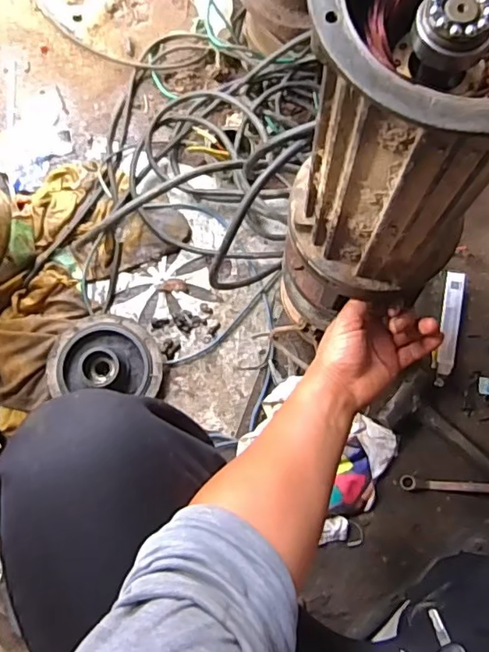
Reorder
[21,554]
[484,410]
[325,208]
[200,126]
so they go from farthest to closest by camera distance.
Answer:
[200,126]
[484,410]
[325,208]
[21,554]

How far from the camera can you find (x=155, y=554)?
1.153ft

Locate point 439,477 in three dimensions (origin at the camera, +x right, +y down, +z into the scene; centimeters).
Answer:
(29.8, 23.1, 81.0)

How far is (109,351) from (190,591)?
536 mm

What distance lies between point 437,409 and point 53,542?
24.54 inches

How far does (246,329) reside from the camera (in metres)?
0.884

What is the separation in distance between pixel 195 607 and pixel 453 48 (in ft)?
1.153

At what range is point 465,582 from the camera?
59.2cm

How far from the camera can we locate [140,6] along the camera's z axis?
40.61 inches

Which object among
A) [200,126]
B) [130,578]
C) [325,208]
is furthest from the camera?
[200,126]

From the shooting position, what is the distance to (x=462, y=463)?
803 millimetres

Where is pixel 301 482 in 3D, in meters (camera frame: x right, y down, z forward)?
(0.046, 0.127, 0.433)

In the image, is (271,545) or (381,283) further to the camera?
(381,283)

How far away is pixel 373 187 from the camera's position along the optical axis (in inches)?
14.70

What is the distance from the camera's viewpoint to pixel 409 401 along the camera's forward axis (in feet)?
2.635

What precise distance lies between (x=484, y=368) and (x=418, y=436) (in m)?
0.159

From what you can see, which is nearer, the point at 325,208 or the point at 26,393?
the point at 325,208

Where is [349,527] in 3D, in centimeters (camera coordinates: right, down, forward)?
(15.6, 29.8, 79.0)

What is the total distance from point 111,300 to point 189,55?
1.552 ft

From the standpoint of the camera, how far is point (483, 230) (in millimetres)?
908

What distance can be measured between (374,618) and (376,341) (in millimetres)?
414

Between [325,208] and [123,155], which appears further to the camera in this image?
[123,155]

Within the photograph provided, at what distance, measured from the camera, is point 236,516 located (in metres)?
0.383
